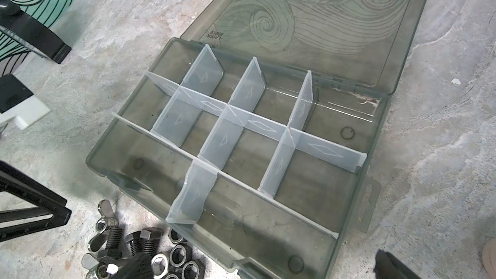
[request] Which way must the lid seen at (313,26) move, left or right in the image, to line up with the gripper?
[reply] left
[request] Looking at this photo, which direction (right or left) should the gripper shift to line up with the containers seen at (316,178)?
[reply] right
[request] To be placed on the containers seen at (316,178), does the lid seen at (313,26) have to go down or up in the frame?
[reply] down
